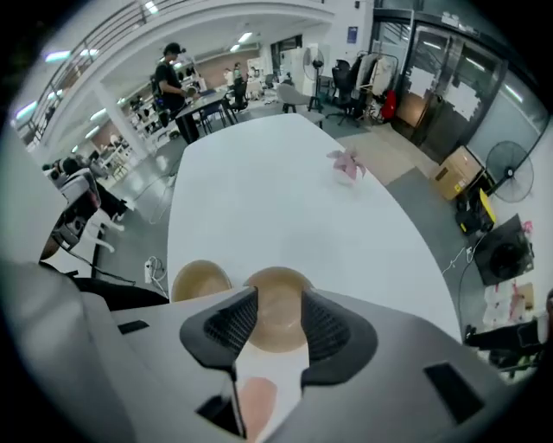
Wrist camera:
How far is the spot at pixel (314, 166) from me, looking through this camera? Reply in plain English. Estimated at 34.1 cm.
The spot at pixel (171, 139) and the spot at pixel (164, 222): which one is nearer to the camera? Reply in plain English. The closer one is the spot at pixel (164, 222).
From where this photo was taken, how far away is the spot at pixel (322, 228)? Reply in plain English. It's 25.6 cm away.
